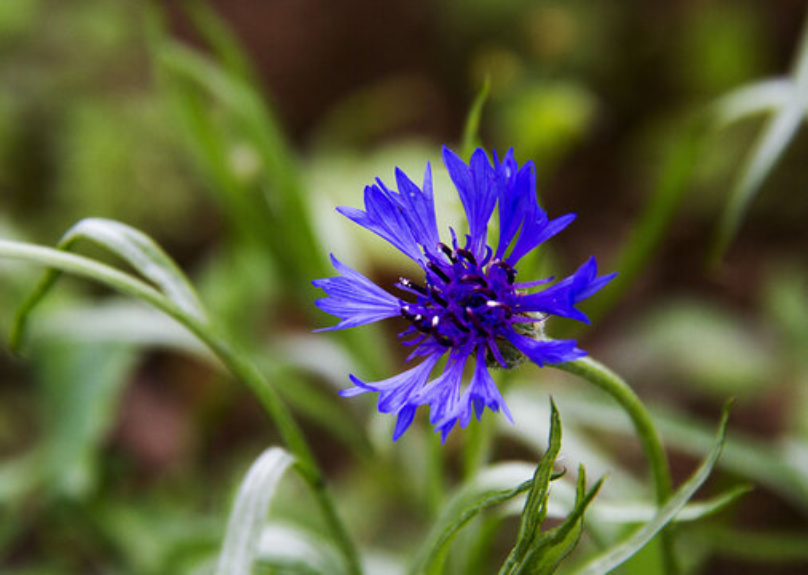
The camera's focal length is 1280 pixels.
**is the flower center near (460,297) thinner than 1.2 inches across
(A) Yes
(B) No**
(A) Yes

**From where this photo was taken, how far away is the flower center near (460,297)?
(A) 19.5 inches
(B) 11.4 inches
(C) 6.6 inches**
(C) 6.6 inches

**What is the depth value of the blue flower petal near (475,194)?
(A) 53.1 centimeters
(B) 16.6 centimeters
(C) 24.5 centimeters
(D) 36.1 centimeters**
(B) 16.6 centimeters

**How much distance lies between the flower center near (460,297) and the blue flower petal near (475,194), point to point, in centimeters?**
1.4 centimeters

